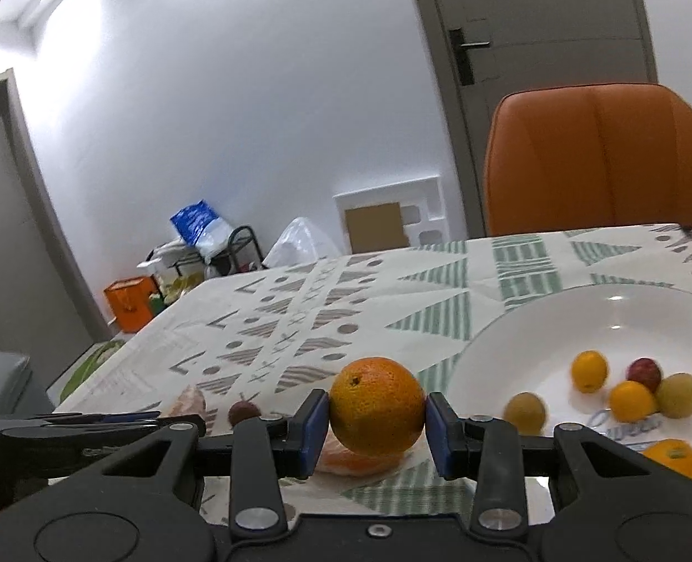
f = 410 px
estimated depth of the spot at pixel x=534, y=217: 596 millimetres
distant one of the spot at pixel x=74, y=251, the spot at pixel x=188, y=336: The spot at pixel x=74, y=251
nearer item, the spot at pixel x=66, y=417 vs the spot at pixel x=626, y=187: The spot at pixel x=66, y=417
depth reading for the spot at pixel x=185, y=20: 1592 millimetres
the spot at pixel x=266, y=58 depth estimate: 1596 millimetres
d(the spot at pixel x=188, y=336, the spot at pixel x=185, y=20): 1825 millimetres
